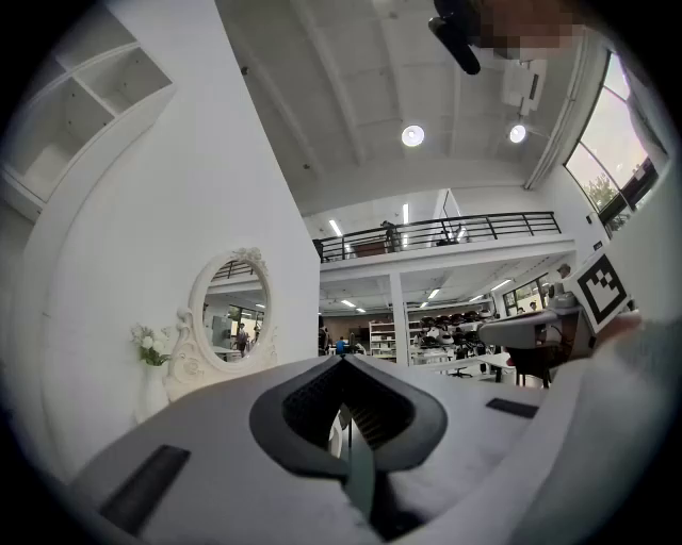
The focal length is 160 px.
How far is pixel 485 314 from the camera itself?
2.74 metres

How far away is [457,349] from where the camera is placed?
2.90 m

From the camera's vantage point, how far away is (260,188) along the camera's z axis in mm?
1061

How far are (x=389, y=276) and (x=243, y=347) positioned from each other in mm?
3433

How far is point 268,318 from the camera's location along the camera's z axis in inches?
39.78

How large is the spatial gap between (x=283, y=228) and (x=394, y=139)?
15.494 feet

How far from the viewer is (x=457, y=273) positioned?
3.63m

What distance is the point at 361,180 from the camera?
15.438ft

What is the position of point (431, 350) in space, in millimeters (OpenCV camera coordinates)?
(2028, 1810, 3174)

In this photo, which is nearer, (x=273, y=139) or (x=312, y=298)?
(x=312, y=298)

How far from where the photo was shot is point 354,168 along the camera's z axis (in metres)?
4.68

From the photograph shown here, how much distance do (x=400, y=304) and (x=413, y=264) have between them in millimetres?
1017

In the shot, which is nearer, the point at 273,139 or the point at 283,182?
the point at 283,182

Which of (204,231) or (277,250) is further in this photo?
(277,250)

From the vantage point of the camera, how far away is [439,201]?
4.79m

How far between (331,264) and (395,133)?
4210 mm

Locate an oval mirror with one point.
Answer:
[229, 308]

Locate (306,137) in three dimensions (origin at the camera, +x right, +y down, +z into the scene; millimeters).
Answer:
(-1027, -3848, 3736)
